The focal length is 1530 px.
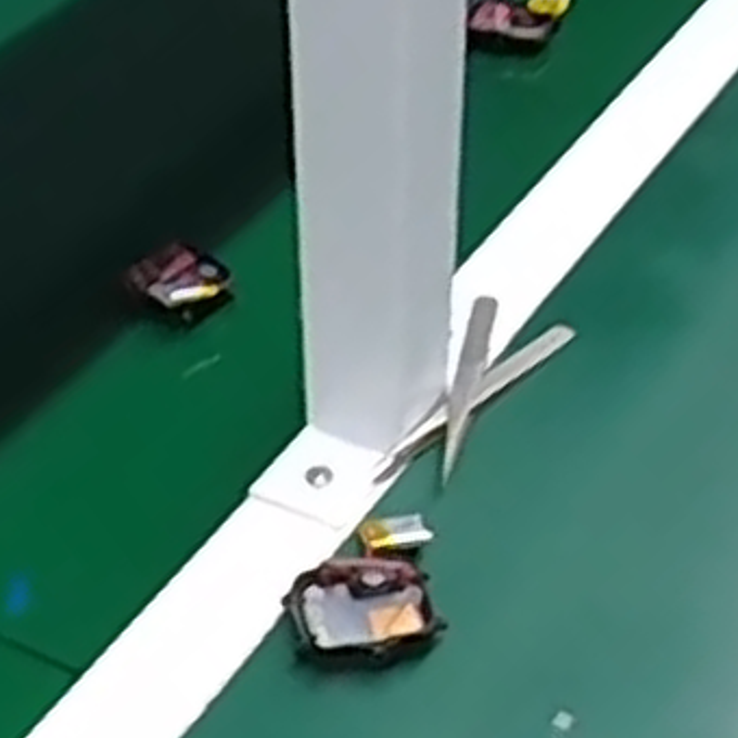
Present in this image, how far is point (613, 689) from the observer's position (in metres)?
0.473

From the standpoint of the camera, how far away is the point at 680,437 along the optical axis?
0.564m

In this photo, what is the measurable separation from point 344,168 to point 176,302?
144 millimetres

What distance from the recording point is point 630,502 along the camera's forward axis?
0.540 meters

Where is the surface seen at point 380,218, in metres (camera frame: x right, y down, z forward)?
(0.004, -0.047, 0.493)

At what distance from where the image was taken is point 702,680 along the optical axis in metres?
0.476

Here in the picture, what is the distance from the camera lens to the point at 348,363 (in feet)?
1.750

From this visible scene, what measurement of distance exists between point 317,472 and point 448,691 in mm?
106

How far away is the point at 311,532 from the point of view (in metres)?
0.522

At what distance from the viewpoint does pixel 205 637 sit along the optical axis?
0.481 metres

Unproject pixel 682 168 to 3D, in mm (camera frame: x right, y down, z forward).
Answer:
(133, -85, 665)

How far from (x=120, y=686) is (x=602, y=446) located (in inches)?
7.80

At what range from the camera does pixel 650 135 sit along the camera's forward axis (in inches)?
43.46

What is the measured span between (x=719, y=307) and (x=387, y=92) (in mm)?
218

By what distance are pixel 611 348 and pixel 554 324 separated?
2.6 cm

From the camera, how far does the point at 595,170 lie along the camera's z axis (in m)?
1.139

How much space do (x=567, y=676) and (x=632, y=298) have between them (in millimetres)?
201

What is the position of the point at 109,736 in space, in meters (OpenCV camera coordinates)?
(-0.079, 0.111, 0.454)
